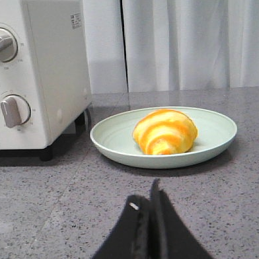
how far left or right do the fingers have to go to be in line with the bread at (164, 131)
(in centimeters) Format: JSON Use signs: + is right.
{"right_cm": 2.2}

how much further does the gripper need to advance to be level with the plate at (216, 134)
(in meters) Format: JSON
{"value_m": 0.327}

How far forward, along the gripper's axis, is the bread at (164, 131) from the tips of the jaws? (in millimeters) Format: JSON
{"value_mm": 266}

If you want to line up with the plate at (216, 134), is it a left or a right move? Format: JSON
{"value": "right"}

